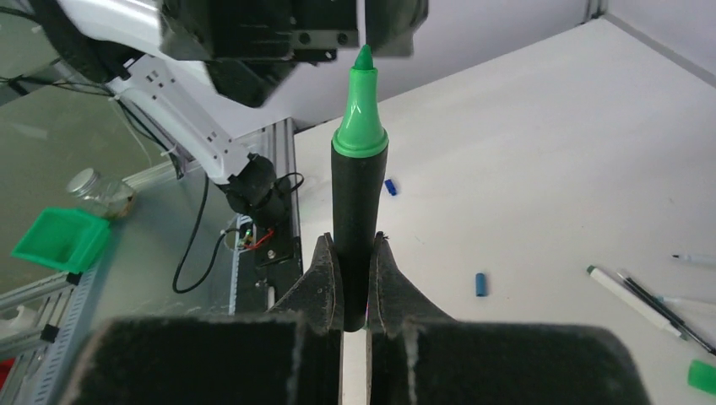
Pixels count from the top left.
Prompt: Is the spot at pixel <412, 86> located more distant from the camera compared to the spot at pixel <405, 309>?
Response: yes

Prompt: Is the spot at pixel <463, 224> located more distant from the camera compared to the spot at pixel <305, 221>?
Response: no

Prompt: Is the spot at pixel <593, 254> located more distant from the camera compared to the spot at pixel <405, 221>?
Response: no

